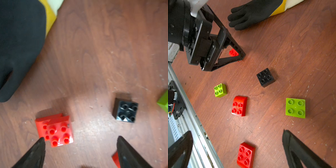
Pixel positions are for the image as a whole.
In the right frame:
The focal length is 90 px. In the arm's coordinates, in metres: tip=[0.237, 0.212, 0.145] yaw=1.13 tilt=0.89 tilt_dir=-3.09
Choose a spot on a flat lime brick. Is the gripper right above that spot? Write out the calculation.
Flat lime brick: at (295, 107)
Going straight down, the gripper lands at: (269, 123)
Error right in the image ≈ 0.054 m
Error up in the image ≈ 0.030 m
Image right, in the arm's axes = (cos(yaw), sin(yaw)) = (cos(1.13), sin(1.13)) = (0.427, 0.904)
Image up, in the arm's axes = (-sin(yaw), cos(yaw)) = (-0.904, 0.427)
Move = error right · image right + error up · image up = 0.054 · (0.427, 0.904) + 0.030 · (-0.904, 0.427) = (-0.004, 0.062) m
Goal = tip + move = (0.237, 0.212) + (-0.004, 0.062) = (0.233, 0.274) m
Distance to move = √((-0.004)² + 0.062²) = 0.062 m
Lined up (within 0.02 m)? 0.062 ≥ 0.02, so no
